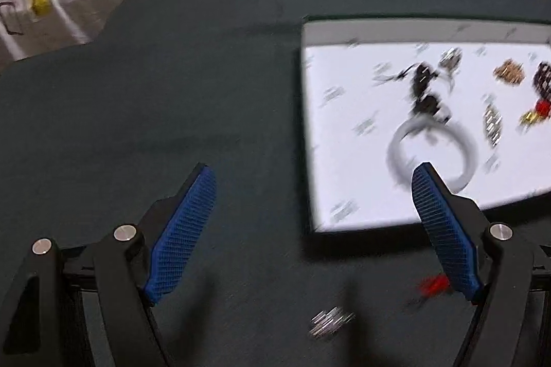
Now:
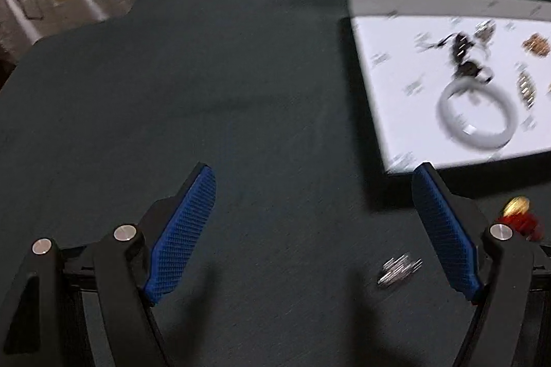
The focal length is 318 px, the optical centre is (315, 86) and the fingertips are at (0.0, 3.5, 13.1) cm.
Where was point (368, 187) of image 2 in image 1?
[304, 237]
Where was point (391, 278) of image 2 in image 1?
[320, 331]
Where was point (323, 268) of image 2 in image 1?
[260, 313]
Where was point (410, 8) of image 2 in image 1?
[371, 36]
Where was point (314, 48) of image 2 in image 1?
[264, 83]
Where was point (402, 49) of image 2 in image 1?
[357, 82]
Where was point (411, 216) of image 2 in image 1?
[348, 268]
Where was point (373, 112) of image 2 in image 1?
[311, 159]
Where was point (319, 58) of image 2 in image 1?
[268, 94]
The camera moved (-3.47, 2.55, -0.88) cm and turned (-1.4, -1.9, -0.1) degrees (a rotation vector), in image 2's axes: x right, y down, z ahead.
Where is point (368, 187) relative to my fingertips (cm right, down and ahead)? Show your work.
Same point in image 1: (304, 237)
Lens distortion: large, but it mostly cancels out here
Without the rotation = (304, 237) rotated by (1.4, 1.9, 0.1) degrees = (314, 227)
Disparity in x = 314 − 368 = -54 px
Pixels from centre = 314 − 315 = -1 px
Depth = (focal length × move right − pixels from centre × move ahead) ÷ disparity = (318 × (-3.47) − (-1) × (-0.88)) ÷ (-54) = (-1103.46 − 0.88) ÷ (-54) = -1104.34 ÷ (-54) = 20.5 cm
Right of the camera ≈ 3.6 cm
Down from the camera ≈ 6.8 cm
Offset = (right, down, depth) − fingertips = (3.6, 6.8, 20.5) − (0.0, 3.5, 13.1) = (3.6, 3.3, 7.4) cm
Between the fingers? no
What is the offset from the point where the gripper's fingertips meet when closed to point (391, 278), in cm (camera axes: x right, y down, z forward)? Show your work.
Same point in image 1: (320, 331)
Lens distortion: too large to triangulate
Depth ≈ 14.9 cm
Right of the camera ≈ 4.2 cm
Down from the camera ≈ 10.6 cm
Offset = (right, down, depth) − fingertips = (4.2, 10.6, 14.9) − (0.0, 3.5, 13.1) = (4.2, 7.1, 1.8) cm
Between the fingers? no
